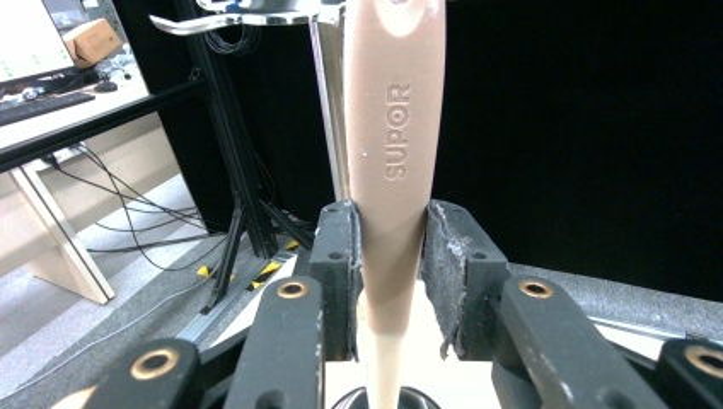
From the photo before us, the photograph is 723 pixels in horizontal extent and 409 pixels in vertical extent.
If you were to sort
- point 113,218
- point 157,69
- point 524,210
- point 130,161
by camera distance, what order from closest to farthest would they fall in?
point 524,210, point 157,69, point 130,161, point 113,218

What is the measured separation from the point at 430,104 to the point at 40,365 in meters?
1.827

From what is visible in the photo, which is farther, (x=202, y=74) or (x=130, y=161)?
(x=130, y=161)

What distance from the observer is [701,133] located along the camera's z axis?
797mm

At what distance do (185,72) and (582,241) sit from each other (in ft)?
4.617

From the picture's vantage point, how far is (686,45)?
74.2 cm

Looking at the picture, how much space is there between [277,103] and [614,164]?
1086 mm

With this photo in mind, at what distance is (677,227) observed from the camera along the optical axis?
35.72 inches

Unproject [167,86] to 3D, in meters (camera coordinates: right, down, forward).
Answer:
(-0.671, -0.412, 1.274)

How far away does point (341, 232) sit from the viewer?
8.6 cm

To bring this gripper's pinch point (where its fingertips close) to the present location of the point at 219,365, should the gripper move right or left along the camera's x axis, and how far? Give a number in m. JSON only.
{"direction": "left", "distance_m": 0.034}

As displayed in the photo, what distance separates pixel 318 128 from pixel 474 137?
0.582m

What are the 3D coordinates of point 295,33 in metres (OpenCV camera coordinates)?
(-0.212, -0.554, 1.189)

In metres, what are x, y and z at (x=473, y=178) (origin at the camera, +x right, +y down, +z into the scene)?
(0.330, -0.080, 1.097)

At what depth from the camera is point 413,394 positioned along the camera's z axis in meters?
0.404

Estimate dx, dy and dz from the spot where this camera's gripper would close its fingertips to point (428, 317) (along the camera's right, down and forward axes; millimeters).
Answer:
(81, 145, 385)

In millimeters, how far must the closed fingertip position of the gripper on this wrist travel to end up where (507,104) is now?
950

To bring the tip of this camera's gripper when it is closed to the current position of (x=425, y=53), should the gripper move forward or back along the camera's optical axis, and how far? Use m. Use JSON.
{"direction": "back", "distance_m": 0.031}

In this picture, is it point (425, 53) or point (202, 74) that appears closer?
point (425, 53)

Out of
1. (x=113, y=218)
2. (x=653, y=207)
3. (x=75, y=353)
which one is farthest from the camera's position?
(x=113, y=218)

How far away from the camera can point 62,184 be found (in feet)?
4.536

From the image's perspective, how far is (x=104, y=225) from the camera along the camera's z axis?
2061 millimetres

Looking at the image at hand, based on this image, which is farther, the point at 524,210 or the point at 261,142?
the point at 261,142

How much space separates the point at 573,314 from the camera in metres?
0.061

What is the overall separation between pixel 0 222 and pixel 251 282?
871 mm

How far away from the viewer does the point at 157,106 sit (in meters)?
1.168

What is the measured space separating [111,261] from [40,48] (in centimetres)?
99.6
